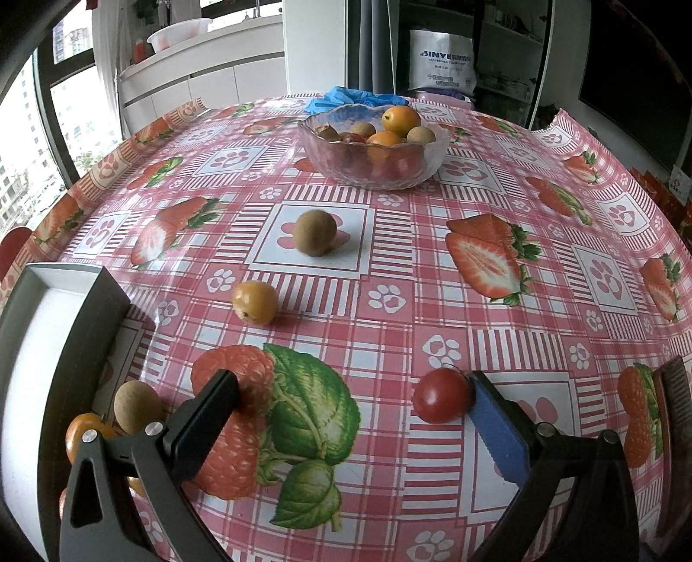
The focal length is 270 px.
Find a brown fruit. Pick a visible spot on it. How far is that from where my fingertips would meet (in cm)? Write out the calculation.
Where the fingertips would meet: pixel (348, 365), depth ≈ 13.1 cm
Brown fruit: pixel (315, 233), depth ≈ 14.6 cm
Ahead = object depth − fingertip depth = 14.6 − 13.1 = 1.5 cm
Right of the fingertips ≈ -1.9 cm
Down from the fingertips ≈ -7.0 cm
Total distance = √(ahead² + right² + down²) = √(1.5² + (-1.9)² + (-7.0)²) = 7.4 cm
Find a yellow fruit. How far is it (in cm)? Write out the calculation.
Location: (255, 301)
Edges: (255, 280), (255, 325)
Apparent size = 325 − 280 = 45 px
True size ≈ 2.2 cm
Depth = focal length × true size / apparent size = 270 × 2.2 / 45 = 13.2 cm
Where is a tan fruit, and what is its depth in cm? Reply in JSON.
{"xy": [136, 405], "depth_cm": 8.2}
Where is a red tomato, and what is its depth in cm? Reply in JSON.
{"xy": [443, 395], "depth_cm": 9.4}
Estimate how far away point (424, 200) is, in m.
0.20
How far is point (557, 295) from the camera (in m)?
0.14
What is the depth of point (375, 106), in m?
0.33
